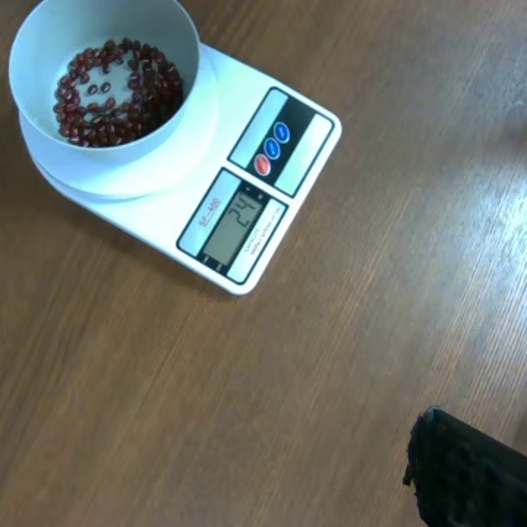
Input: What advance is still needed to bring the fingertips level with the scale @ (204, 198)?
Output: 0.254 m.
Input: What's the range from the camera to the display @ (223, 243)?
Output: 0.334 m.
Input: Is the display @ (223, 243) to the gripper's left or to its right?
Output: Right.
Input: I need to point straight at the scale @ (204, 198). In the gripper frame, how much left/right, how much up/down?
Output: Right 0.005 m, then down 0.035 m.
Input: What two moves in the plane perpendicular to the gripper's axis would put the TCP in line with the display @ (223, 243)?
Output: Right 0.019 m, then down 0.062 m.
